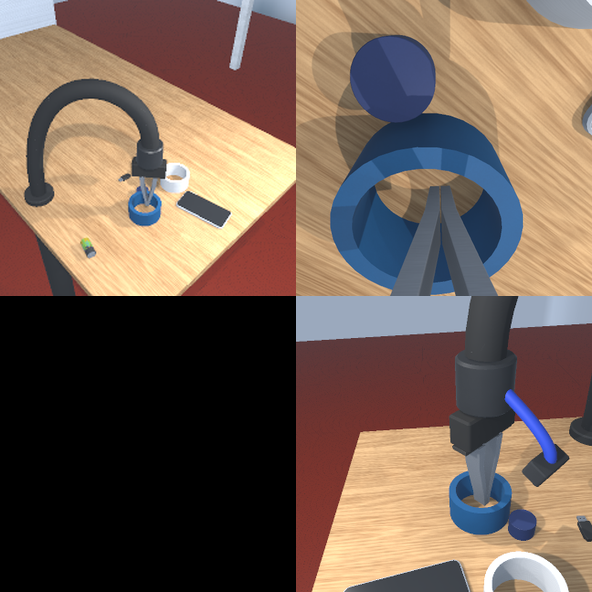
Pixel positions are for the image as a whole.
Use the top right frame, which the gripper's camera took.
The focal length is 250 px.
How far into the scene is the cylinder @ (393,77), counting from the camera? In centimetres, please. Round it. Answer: 12
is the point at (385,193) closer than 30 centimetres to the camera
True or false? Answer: true
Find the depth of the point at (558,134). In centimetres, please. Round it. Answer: 16
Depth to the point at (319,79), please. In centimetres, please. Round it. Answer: 14
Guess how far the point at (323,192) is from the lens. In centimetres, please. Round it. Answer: 17
